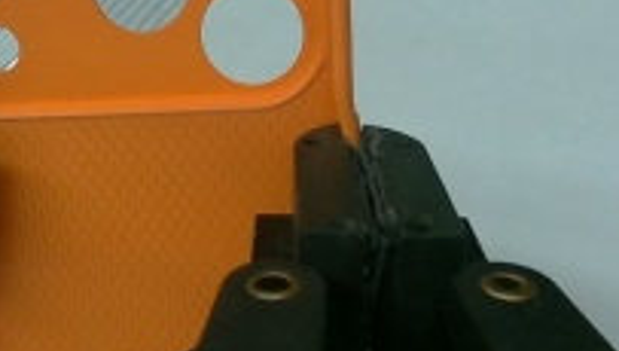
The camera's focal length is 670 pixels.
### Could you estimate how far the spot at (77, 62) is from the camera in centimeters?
11.4 centimetres

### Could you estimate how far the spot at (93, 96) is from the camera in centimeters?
11.6 centimetres

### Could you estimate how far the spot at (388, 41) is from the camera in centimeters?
30.4 centimetres

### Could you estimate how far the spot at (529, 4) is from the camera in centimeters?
29.6 centimetres

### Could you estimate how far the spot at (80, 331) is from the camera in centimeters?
11.8 centimetres

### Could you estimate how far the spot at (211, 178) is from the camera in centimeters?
11.6 centimetres

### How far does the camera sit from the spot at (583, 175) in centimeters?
23.6 centimetres

